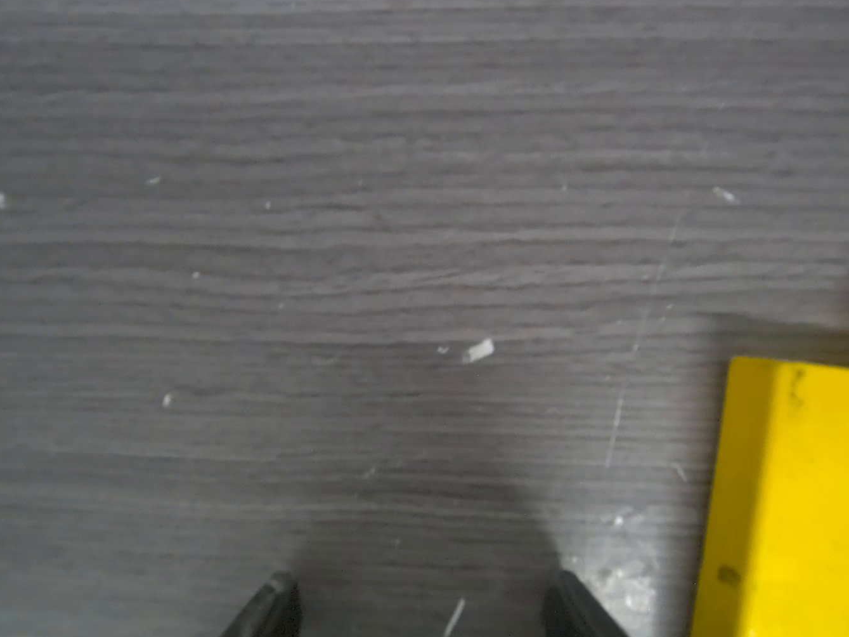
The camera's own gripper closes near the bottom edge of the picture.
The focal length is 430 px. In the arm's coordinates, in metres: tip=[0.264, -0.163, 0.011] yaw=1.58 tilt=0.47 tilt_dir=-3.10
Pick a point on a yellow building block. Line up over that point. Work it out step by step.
Yellow building block: at (823, 462)
Going straight down, the gripper lands at: (410, 598)
Error right in the picture ~ 0.075 m
Error up in the picture ~ 0.032 m
Picture right, in the arm's axes = (cos(yaw), sin(yaw)) = (cos(1.58), sin(1.58)) = (-0.009, 1.000)
Picture up, in the arm's axes = (-sin(yaw), cos(yaw)) = (-1.000, -0.009)
Move = error right * picture right + error up * picture up = 0.075 * (-0.009, 1.000) + 0.032 * (-1.000, -0.009) = (-0.033, 0.075) m
Goal = tip + move = (0.264, -0.163) + (-0.033, 0.075) = (0.231, -0.088) m
Length of the move = sqrt((-0.033)**2 + 0.075**2) = 0.082 m
Lined up before moving (within 0.02 m)? 0.082 >= 0.02, so no
